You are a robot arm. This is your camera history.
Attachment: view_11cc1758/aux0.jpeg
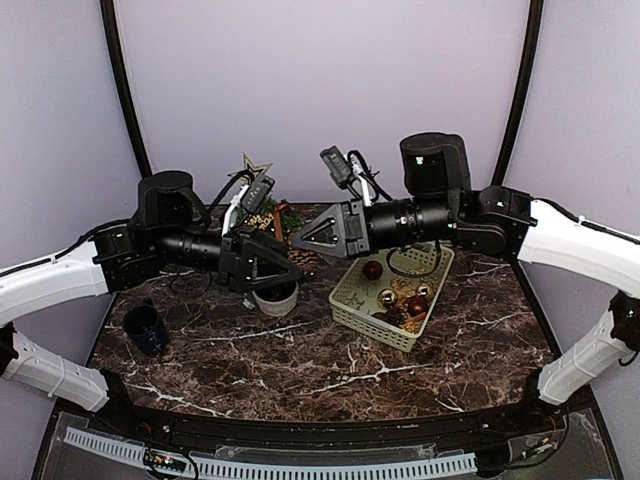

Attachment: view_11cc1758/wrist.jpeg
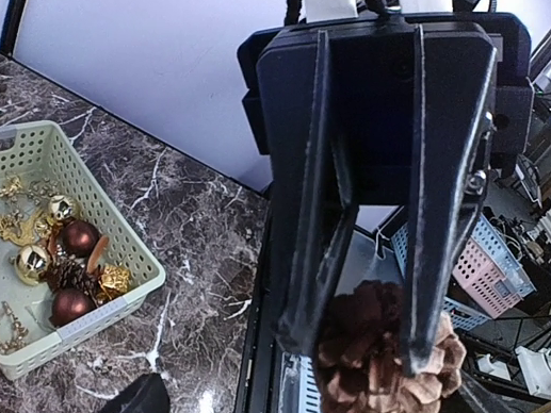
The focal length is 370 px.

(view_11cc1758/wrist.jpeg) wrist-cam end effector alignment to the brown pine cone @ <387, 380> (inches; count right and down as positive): (0.7, -0.9)
